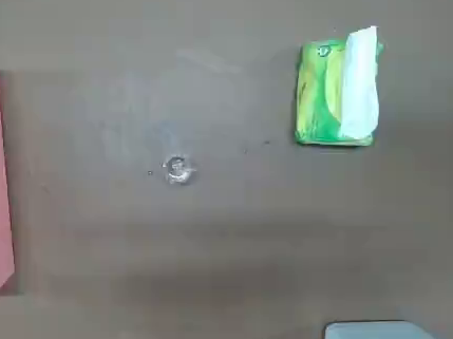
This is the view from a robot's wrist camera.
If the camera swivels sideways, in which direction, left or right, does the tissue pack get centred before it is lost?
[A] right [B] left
[A] right
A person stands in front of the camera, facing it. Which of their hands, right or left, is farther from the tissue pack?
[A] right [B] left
[A] right
